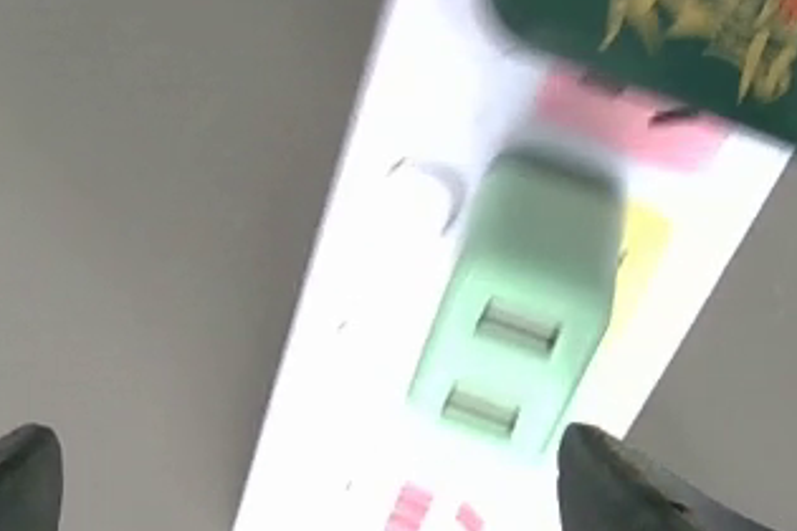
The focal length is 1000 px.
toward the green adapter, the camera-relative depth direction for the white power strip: closer
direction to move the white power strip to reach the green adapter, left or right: right
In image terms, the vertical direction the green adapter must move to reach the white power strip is down.
